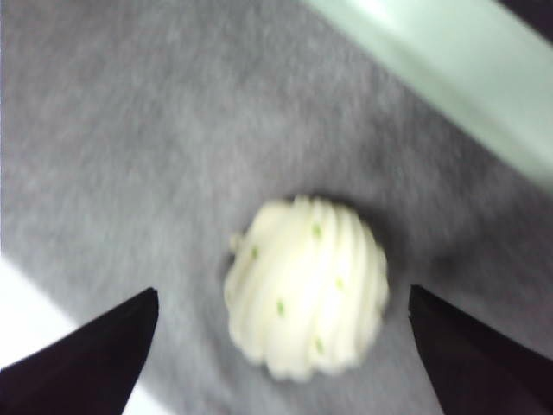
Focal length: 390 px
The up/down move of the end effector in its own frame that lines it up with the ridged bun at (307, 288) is 0.9 cm up.
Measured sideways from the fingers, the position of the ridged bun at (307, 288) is 0.6 cm right.
